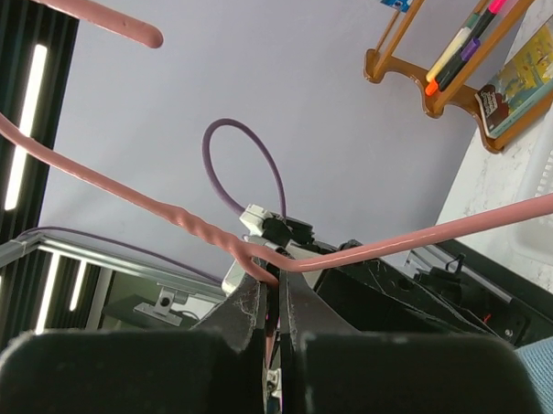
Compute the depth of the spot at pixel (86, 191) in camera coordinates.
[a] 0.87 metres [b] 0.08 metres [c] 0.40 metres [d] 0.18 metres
a
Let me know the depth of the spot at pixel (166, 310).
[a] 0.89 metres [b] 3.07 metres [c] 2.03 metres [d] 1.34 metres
a
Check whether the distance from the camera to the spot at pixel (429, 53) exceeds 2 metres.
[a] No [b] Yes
a
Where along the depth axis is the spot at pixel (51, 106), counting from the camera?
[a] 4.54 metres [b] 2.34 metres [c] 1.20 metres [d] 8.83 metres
b
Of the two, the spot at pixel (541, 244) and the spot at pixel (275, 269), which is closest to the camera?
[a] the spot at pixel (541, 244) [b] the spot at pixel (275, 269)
b
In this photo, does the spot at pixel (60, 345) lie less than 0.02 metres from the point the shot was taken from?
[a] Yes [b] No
b
